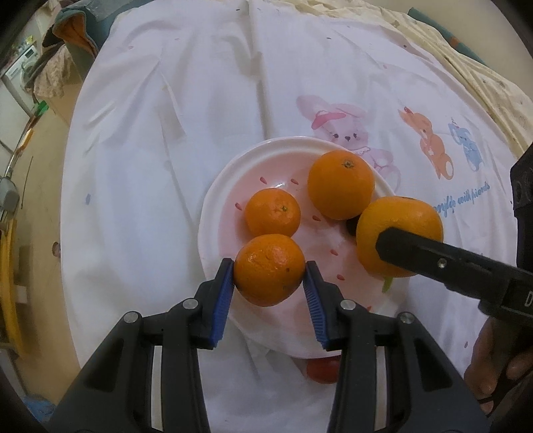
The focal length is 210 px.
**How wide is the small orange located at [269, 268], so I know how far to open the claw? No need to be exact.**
0.04 meters.

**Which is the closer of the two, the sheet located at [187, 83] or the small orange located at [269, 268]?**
The small orange.

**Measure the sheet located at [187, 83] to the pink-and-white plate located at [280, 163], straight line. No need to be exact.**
0.17 meters.

